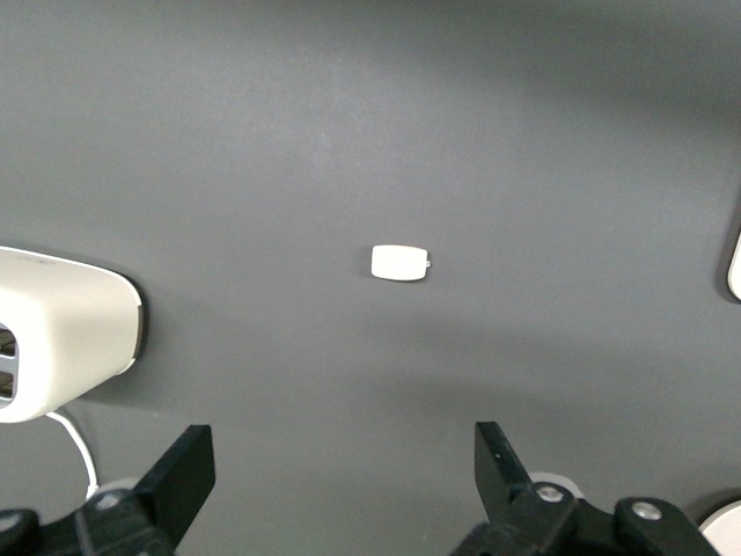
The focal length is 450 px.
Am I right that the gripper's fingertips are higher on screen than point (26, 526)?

yes

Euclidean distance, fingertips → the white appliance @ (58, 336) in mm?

383

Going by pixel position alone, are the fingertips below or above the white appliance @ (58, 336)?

below

